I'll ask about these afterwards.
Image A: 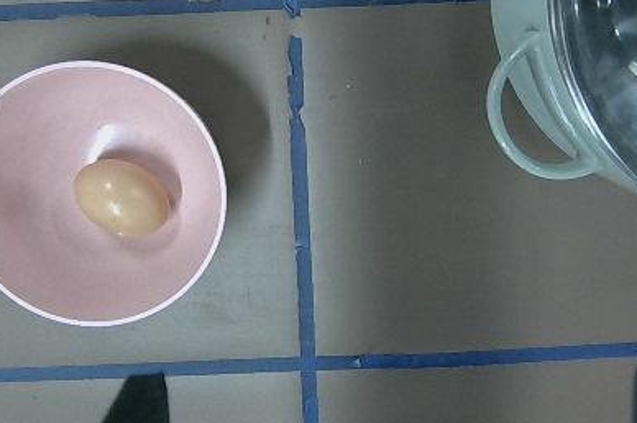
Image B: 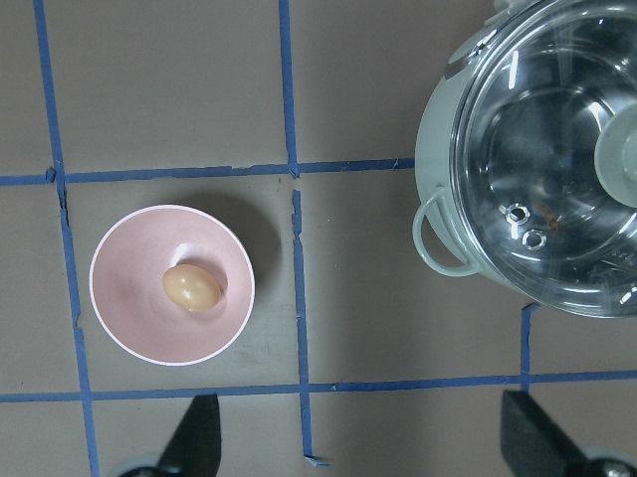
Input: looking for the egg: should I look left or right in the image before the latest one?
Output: Left.
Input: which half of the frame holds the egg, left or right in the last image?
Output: Left.
